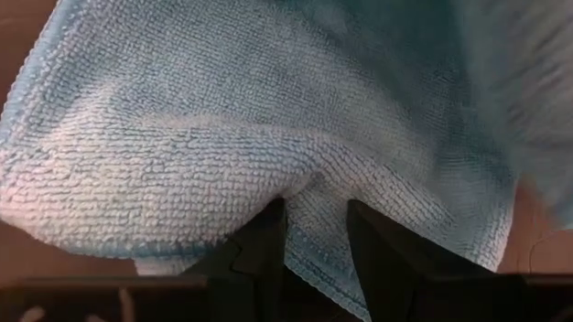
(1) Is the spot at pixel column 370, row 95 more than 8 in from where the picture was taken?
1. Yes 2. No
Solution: 2. No
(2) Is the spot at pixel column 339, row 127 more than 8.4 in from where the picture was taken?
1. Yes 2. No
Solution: 2. No
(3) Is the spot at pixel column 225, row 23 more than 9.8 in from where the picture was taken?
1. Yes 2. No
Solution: 2. No
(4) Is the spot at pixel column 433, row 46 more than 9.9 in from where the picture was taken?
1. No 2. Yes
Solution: 1. No
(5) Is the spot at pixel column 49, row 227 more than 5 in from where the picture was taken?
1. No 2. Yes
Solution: 1. No
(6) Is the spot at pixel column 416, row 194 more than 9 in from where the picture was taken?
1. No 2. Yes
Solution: 1. No
